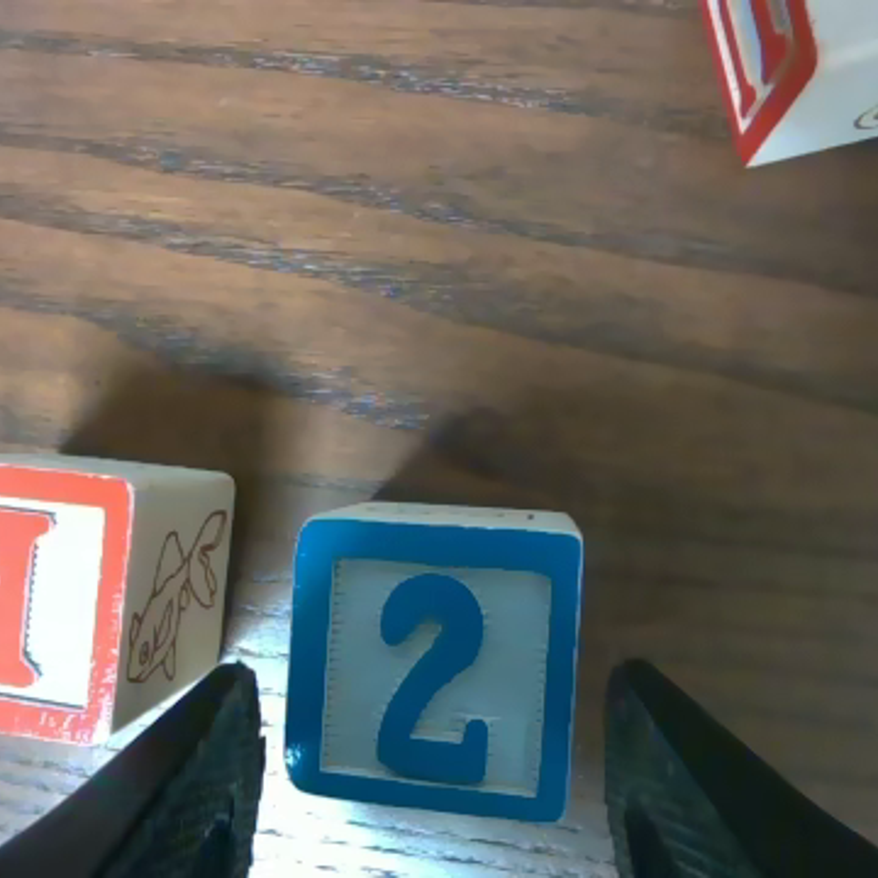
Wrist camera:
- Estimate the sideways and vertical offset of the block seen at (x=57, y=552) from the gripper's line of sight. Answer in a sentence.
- Slide 4 centimetres left and 2 centimetres up.
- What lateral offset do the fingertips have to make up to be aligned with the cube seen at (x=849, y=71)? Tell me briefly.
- Best guess: 4 centimetres right.
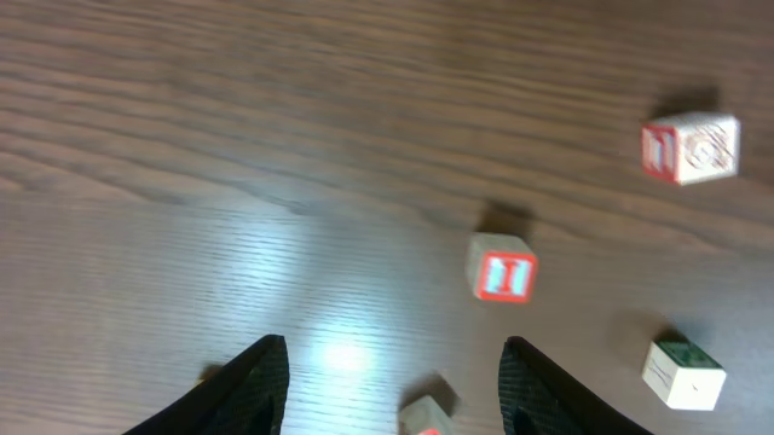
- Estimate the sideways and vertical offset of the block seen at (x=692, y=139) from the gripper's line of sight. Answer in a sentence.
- Slide 16 centimetres right and 2 centimetres up.
